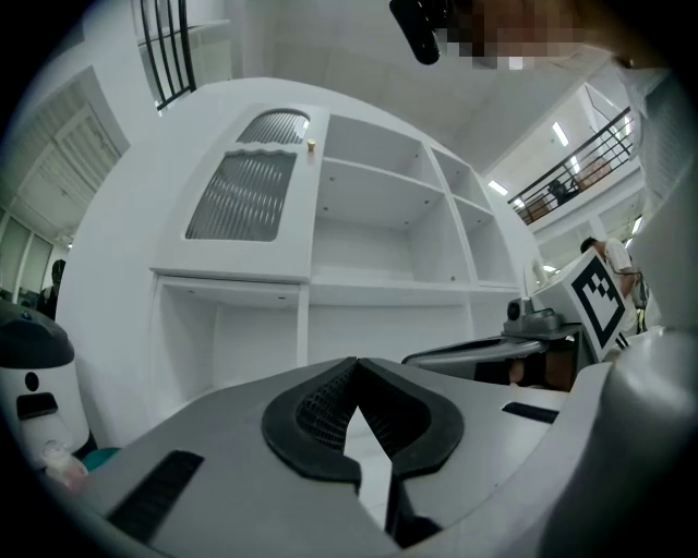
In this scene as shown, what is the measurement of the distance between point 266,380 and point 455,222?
53.3cm

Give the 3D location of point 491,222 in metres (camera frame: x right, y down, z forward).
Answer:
(0.562, -0.224, 0.536)

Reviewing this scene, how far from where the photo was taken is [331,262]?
0.540m

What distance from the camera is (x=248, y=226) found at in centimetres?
26.1

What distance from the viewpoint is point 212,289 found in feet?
0.754

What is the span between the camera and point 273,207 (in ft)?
0.917

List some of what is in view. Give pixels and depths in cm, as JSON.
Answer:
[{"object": "cabinet door", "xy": [249, 180], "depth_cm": 28.6}, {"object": "gold knob", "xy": [310, 143], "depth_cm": 31.4}]

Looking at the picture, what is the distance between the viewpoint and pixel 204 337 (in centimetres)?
31.8

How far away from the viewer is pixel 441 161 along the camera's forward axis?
0.608 meters

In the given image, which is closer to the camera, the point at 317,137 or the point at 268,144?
the point at 268,144

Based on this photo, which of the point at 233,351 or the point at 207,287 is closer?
the point at 207,287

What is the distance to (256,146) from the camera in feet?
0.981

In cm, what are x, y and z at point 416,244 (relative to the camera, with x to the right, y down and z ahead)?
(24.3, -12.8, 60.5)

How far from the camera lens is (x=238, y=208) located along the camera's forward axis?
265 millimetres

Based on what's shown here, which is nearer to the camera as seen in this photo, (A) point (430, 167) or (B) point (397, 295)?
(B) point (397, 295)

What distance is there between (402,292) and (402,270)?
0.287 meters

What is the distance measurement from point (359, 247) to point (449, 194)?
1.177 ft

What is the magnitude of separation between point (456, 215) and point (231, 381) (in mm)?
812
